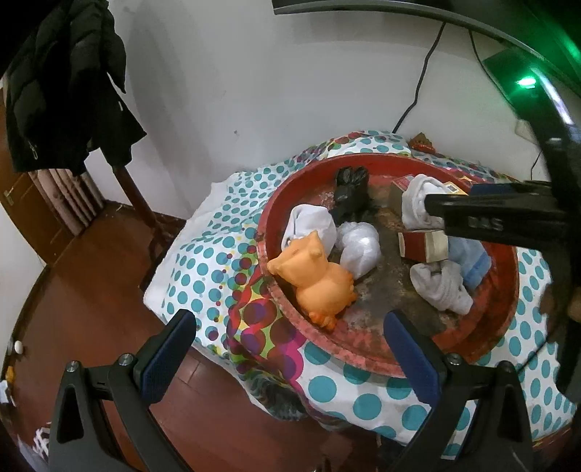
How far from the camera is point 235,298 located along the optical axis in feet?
1.260

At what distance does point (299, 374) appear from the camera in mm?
172

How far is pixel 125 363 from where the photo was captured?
0.058 metres

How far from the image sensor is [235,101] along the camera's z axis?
0.517 meters

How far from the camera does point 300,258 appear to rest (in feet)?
0.546

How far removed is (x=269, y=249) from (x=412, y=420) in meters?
0.214

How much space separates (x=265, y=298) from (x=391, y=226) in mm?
181

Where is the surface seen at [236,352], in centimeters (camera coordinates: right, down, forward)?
(-6.0, 11.8, 22.5)

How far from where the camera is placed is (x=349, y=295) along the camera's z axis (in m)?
0.190

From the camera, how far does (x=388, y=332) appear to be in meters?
0.100

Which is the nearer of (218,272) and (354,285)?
(354,285)

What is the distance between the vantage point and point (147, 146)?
81.2 centimetres

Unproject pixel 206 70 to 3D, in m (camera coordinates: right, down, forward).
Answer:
(-0.235, -0.499, 0.457)

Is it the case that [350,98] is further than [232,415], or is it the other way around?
[232,415]

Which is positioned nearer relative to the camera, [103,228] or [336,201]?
[336,201]

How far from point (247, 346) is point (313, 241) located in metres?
0.119

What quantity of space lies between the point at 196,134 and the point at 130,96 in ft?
1.428
